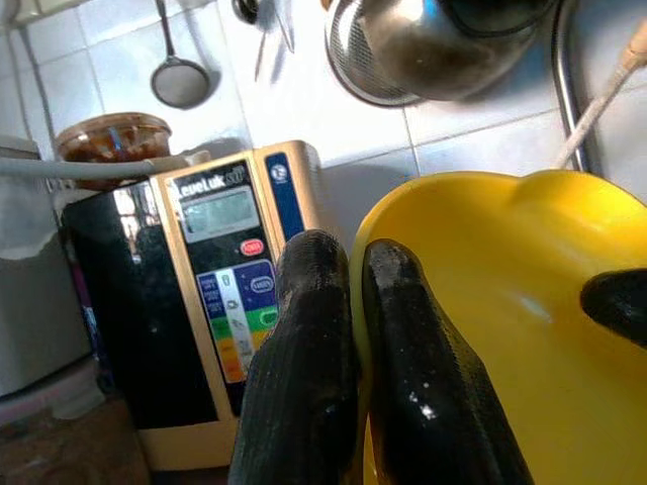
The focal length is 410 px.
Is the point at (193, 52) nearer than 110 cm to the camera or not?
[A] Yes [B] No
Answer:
A
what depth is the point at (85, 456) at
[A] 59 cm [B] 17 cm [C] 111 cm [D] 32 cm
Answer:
D
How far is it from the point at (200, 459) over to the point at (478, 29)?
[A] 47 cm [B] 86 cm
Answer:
A
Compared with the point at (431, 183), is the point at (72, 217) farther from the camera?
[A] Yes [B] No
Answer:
A
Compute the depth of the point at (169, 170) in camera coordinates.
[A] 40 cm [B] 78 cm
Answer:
A
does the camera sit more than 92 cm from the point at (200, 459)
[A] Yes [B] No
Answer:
B
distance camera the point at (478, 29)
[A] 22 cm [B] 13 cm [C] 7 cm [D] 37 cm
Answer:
D
